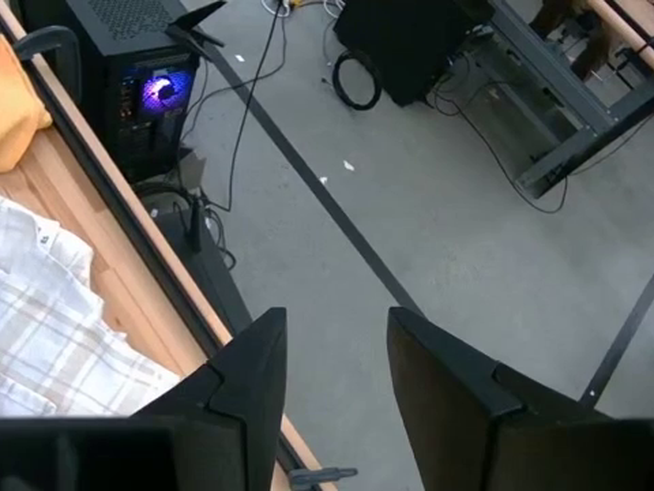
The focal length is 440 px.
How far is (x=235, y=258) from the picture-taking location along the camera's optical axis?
1606 millimetres

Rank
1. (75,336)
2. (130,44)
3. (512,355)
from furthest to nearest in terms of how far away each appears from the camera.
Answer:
(512,355) → (130,44) → (75,336)

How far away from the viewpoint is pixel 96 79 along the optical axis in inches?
38.93

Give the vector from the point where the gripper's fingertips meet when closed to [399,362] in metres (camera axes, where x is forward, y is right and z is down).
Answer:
(-0.012, 0.012, 0.006)

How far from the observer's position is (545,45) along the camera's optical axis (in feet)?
7.456

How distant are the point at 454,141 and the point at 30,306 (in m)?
2.480

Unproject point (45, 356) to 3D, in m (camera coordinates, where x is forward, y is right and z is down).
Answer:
(0.418, -0.277, 0.110)

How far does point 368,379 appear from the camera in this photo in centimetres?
163.0

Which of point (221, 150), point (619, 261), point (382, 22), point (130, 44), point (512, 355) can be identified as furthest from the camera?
point (619, 261)

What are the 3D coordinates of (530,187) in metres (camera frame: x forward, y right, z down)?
(2.674, 1.191, -0.339)

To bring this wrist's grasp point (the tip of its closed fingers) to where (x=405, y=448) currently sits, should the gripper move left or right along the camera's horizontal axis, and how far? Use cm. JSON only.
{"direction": "right", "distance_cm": 27.1}

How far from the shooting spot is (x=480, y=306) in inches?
81.98

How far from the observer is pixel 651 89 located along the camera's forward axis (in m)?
2.086

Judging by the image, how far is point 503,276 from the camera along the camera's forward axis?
2.254 metres

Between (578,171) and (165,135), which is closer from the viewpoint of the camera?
(165,135)

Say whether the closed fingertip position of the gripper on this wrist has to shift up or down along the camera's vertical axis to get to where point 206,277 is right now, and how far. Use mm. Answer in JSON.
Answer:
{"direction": "down", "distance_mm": 50}

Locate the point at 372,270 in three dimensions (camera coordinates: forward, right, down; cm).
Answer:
(188.3, 18.9, 10.7)

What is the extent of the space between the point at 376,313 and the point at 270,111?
3.396 feet

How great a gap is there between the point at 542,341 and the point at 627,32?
1.393 meters

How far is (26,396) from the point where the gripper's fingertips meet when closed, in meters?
0.427

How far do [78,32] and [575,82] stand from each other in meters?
2.236

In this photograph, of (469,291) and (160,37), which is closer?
(160,37)

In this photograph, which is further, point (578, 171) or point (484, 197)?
point (578, 171)

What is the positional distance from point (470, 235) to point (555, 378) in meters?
0.767

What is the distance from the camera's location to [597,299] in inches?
99.72

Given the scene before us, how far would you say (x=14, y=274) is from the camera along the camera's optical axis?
0.449 m

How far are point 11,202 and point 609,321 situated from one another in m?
2.801
